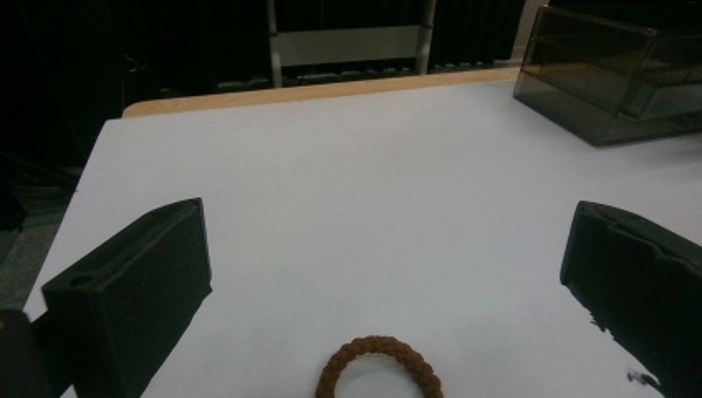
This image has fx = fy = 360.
Question: what's the real distance the surface at [451, 68] to the surface at [648, 135]
Report lengths in cm. Just the number.
Answer: 221.2

Question: What's the distance between the surface at [363, 158] and the surface at [68, 148] in cm? Just the number.
Answer: 133.3

Question: the surface at [68, 148] further than 200 centimeters from cam
Answer: No.

Question: how far away is the surface at [375, 259] from the surface at [153, 252]
Report lengths in cm. Just the number.
Answer: 17.0

Question: distance from camera to the surface at [153, 252] in cm? Just the number.
Answer: 6.6

